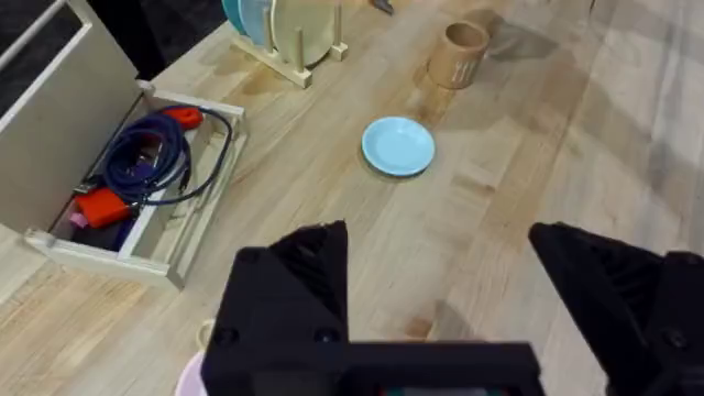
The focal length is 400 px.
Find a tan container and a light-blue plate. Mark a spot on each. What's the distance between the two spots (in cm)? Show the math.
Tan container: at (455, 58), depth ≈ 46.1 cm
Light-blue plate: at (397, 139), depth ≈ 44.8 cm
Gap in the image plane ≈ 11.7 cm
Depth gap = 46.1 − 44.8 = 1.3 cm
Total distance = √(gap in the image plane² + depth gap²) = √(11.7² + 1.3²) = 11.8 cm
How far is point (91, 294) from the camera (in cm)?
34.2
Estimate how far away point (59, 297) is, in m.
0.34
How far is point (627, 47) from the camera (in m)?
0.56
